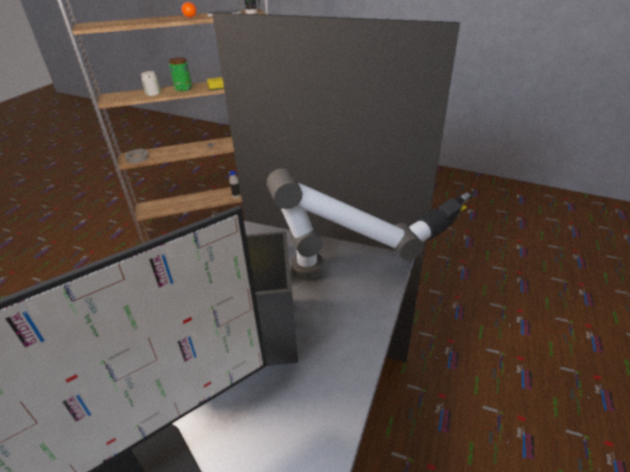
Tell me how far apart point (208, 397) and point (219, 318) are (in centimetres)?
17.0

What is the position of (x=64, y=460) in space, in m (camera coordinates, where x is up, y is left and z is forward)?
(-0.319, 0.354, 0.605)

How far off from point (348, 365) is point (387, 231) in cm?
35.7

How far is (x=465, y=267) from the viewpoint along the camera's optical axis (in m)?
2.33

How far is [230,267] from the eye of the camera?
2.056ft

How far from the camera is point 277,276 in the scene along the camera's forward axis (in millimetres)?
1047

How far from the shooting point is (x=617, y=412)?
1.63 metres

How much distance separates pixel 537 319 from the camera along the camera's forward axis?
2020 mm

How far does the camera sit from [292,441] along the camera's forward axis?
0.81m

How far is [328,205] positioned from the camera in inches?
40.94

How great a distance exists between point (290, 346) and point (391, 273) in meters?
0.40

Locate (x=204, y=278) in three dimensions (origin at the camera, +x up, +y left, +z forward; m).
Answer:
(-0.061, 0.157, 0.606)

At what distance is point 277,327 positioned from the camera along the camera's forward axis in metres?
0.88

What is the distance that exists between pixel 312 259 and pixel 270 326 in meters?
0.32

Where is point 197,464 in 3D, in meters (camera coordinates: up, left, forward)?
(-0.413, 0.211, 0.770)

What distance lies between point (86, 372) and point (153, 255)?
0.600ft

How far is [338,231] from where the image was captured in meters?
1.56
